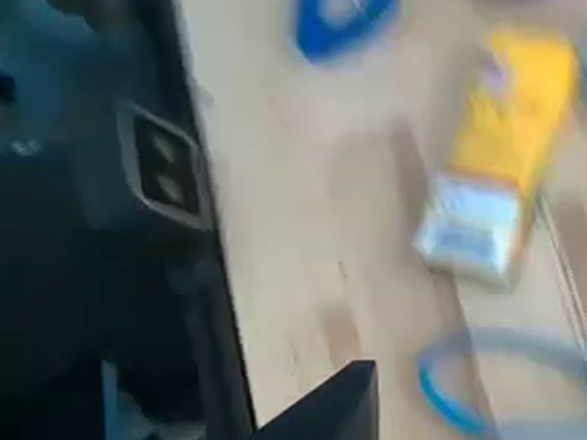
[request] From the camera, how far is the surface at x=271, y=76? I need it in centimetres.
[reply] 31.5 centimetres
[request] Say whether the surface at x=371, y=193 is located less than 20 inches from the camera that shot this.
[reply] yes
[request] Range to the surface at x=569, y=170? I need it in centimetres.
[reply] 24.5 centimetres
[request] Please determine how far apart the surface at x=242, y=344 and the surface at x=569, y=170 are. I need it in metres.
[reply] 0.152 metres
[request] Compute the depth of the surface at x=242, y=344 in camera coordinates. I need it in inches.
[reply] 11.3 inches
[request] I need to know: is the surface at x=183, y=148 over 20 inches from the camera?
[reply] no
